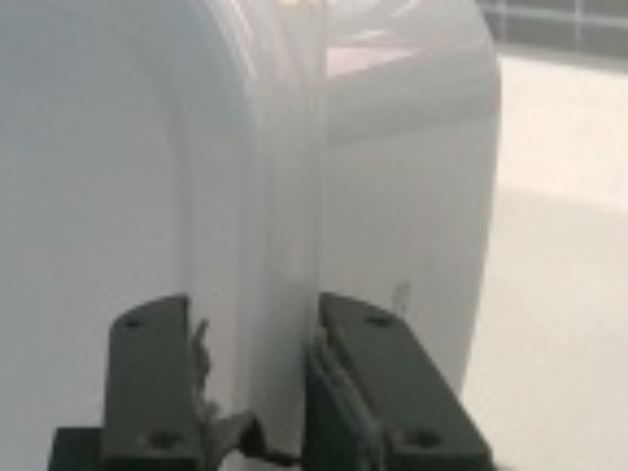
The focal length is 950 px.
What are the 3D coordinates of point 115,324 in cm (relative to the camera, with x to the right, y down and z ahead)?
(-2.1, 0.9, 9.8)

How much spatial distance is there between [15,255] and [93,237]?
0.083 feet

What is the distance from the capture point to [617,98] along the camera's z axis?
28.1 centimetres

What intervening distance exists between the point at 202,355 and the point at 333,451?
0.026 meters

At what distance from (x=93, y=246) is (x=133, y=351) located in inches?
1.66

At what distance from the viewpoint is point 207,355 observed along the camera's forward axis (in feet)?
0.358

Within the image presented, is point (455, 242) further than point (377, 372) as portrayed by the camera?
Yes

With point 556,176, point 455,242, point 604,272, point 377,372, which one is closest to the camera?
point 377,372

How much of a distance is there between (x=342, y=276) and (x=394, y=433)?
6.3 centimetres

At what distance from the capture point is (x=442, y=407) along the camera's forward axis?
83 mm

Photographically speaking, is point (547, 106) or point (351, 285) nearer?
point (351, 285)

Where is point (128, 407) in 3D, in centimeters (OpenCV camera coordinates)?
(-1.6, 1.5, 8.0)

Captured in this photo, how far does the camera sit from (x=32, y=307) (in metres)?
0.148

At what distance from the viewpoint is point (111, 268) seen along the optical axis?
0.129 meters

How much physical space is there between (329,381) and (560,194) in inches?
6.53

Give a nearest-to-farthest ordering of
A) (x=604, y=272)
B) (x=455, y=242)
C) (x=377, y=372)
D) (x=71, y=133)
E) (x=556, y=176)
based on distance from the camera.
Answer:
(x=377, y=372), (x=71, y=133), (x=455, y=242), (x=604, y=272), (x=556, y=176)

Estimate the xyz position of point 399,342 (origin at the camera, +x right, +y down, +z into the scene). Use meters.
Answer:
(0.008, 0.011, 0.096)

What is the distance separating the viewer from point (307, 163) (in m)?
0.103

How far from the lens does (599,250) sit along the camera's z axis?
0.735 feet

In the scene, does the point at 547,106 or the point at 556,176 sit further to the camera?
the point at 547,106

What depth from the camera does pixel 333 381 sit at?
3.57 inches

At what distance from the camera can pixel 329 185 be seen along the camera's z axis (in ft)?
0.421
